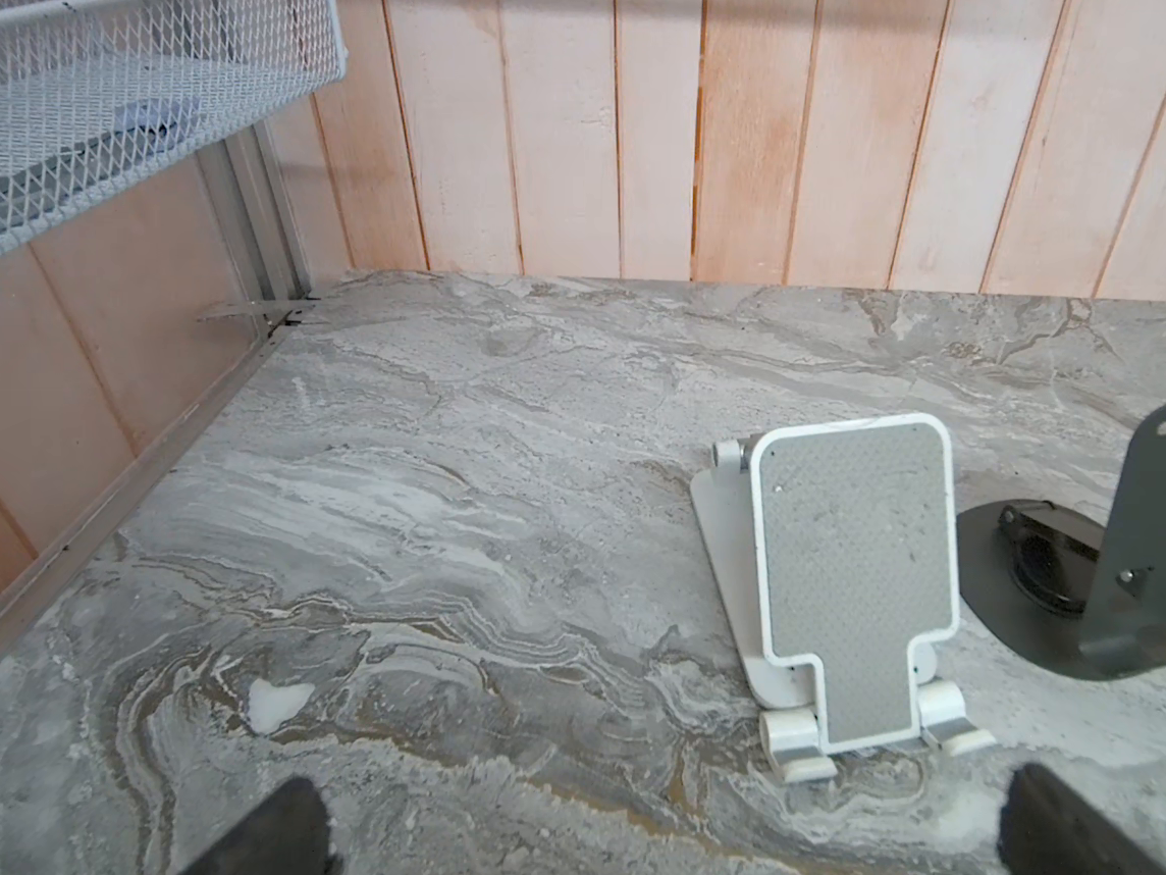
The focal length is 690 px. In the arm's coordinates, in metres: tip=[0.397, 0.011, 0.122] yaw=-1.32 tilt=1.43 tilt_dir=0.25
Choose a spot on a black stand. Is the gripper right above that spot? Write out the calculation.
Black stand: at (1094, 595)
Going straight down, the gripper lands: below the picture
Gap right in the picture ≈ 0.141 m
Gap up in the picture ≈ 0.100 m
Picture right, in the arm's axes = (cos(yaw), sin(yaw)) = (cos(-1.32), sin(-1.32)) = (0.248, -0.969)
Picture up, in the arm's axes = (-sin(yaw), cos(yaw)) = (0.969, 0.248)
Move = gap right × picture right + gap up × picture up = 0.141 × (0.248, -0.969) + 0.100 × (0.969, 0.248) = (0.132, -0.112) m
New position = tip + move = (0.397, 0.011) + (0.132, -0.112) = (0.529, -0.101) m
Length of the move = √(0.132² + (-0.112)²) = 0.173 m
Lined up (within 0.02 m)? 0.173 ≥ 0.02, so no
